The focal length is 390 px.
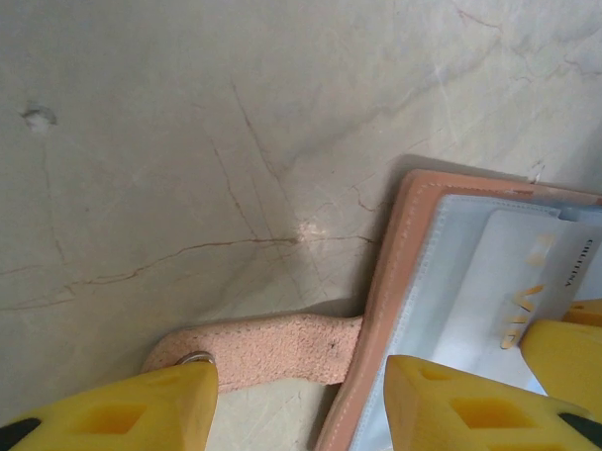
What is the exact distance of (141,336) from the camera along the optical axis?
8.2 cm

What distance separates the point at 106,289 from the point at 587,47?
14.2 cm

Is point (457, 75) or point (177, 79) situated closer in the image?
point (177, 79)

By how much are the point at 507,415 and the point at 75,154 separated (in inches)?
3.37

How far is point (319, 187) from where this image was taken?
8.8cm

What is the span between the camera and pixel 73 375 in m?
0.078

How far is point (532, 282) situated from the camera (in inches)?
5.40

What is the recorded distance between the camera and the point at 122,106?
6.3cm

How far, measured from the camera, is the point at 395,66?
0.085 m

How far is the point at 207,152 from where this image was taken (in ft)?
0.239

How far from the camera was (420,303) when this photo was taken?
11.1cm

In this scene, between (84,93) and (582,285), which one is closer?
(84,93)

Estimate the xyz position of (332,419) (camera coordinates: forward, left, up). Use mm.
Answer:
(119, -10, -60)

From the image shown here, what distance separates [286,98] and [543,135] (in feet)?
0.295

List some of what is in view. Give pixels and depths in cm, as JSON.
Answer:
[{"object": "pale marbled table", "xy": [180, 139], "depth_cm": 6.9}]

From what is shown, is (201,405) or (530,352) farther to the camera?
(530,352)

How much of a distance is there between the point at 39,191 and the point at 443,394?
0.255 ft

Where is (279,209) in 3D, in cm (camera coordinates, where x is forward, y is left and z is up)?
(8.6, 0.5, 0.4)
